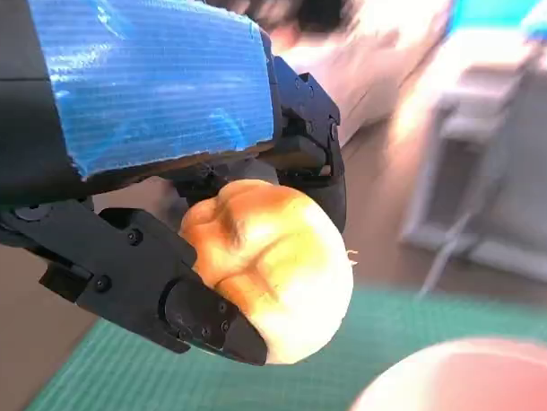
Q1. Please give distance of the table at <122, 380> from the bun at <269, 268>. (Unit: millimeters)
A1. The estimated distance from the bun at <269, 268> to the table at <122, 380> is 226 mm.

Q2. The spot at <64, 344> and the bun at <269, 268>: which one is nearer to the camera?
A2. For the spot at <64, 344> versus the bun at <269, 268>, closer to the camera is the bun at <269, 268>.

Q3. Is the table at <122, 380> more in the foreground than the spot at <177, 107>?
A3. Nope

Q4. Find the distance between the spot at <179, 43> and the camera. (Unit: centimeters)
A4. The spot at <179, 43> appears at a camera distance of 6.6 cm.

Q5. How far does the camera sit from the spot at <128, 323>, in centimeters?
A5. The z-distance from the camera to the spot at <128, 323> is 8.0 cm.

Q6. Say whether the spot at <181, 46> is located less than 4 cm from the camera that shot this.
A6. Nope

